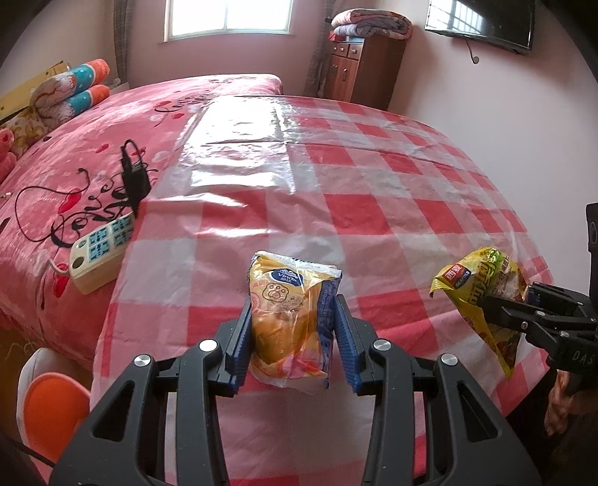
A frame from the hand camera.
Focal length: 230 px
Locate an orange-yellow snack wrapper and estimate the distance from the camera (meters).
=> 288,322, 0.097 m
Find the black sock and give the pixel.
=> Not in this picture.
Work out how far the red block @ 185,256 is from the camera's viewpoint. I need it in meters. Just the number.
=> Can't see any red block.
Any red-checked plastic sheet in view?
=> Yep.
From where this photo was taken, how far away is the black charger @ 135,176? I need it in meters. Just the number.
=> 0.233
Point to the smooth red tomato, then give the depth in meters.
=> No smooth red tomato visible.
